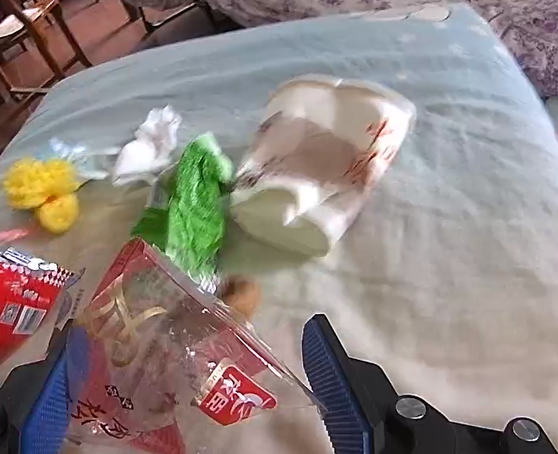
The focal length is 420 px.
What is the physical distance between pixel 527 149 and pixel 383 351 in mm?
145

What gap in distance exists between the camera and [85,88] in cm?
37.6

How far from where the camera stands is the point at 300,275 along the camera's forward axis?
0.197 metres

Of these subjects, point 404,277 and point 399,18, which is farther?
point 399,18

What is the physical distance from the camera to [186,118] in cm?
29.6

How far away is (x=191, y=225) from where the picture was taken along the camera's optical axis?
0.642 ft

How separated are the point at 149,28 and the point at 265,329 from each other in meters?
1.887

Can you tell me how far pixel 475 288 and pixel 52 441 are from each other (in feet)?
0.558

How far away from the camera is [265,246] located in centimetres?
21.2

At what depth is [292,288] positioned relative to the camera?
19.3 cm

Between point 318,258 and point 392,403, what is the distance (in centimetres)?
12.1

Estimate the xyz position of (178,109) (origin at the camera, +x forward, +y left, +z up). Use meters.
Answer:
(0.303, 0.074, 0.090)

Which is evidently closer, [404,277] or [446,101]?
[404,277]

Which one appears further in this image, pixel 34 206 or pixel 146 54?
pixel 146 54

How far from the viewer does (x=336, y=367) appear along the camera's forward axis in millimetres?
96

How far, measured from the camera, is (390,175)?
0.221 m

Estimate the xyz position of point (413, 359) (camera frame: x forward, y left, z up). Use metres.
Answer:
(0.160, -0.057, -0.053)
